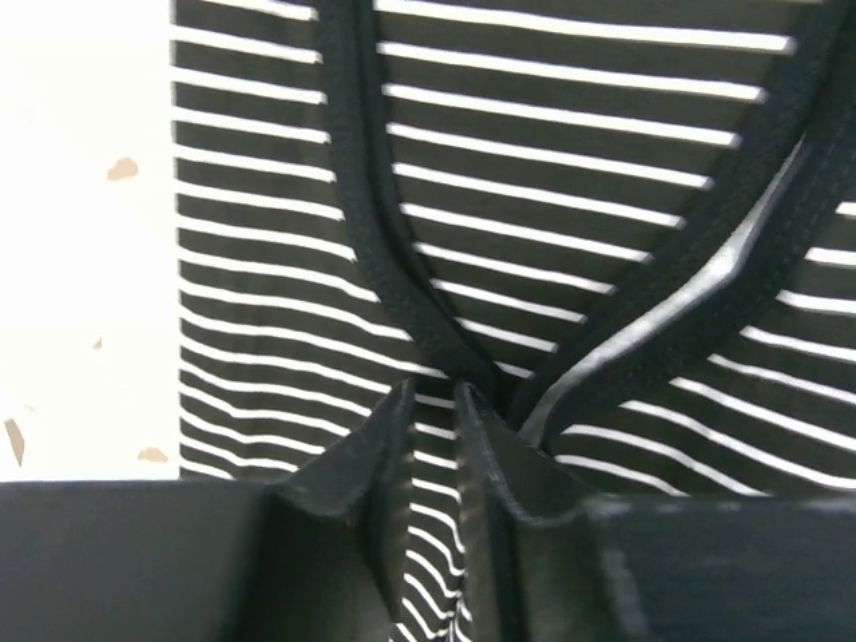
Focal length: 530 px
<question>how far is the dark-trimmed neckline at pixel (x=401, y=288) in front of gripper along the direction its pointing
Measure in inches. Reply in plain English.</question>
<answer>That'd be 0.7 in.</answer>
<question>Verify: TCP axis passes within 2 in of the dark-trimmed neckline at pixel (x=401, y=288).</question>
<answer>yes</answer>
